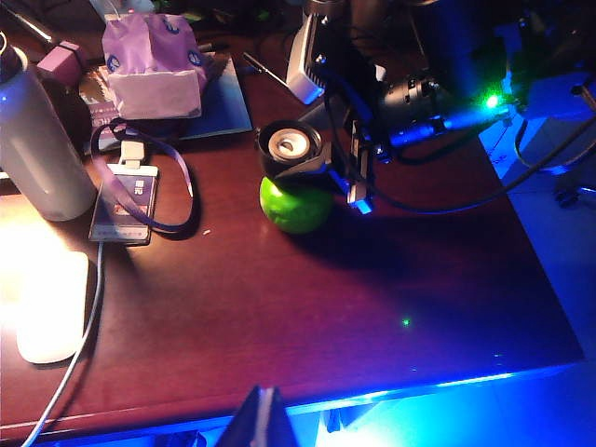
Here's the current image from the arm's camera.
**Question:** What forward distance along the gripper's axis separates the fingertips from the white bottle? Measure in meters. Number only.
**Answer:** 0.305

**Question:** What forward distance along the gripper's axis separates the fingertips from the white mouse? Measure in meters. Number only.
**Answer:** 0.237

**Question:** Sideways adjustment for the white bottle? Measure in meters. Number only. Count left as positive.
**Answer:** 0.239

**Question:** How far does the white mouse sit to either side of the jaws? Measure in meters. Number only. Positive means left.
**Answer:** 0.232

